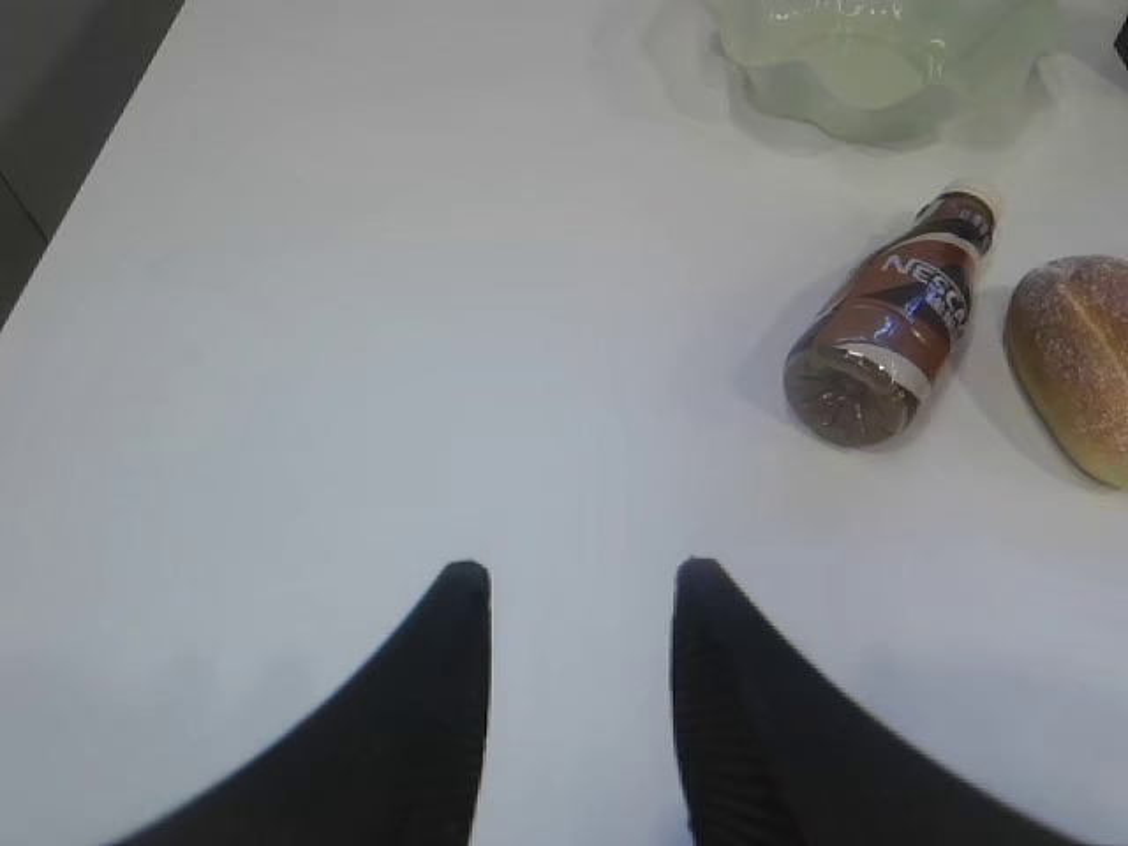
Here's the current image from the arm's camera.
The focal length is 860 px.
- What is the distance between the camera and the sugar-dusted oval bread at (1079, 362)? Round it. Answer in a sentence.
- Seen from the camera, the sugar-dusted oval bread at (1079, 362) lies at a depth of 0.36 meters.
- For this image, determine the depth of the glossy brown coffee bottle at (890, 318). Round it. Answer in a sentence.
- The glossy brown coffee bottle at (890, 318) lies at roughly 0.37 meters from the camera.
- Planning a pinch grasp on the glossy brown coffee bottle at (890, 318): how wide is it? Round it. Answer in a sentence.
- Side to side, the width of the glossy brown coffee bottle at (890, 318) is about 0.06 meters.
